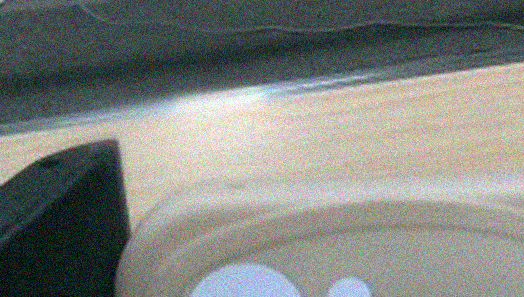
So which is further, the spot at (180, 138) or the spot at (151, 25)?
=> the spot at (151, 25)
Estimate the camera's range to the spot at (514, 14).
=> 1.39 m
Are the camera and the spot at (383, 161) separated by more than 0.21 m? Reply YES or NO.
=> YES
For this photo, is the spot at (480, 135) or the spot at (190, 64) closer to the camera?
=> the spot at (480, 135)
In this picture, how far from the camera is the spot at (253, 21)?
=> 1.42 m
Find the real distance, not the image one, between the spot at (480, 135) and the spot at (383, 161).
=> 0.06 m
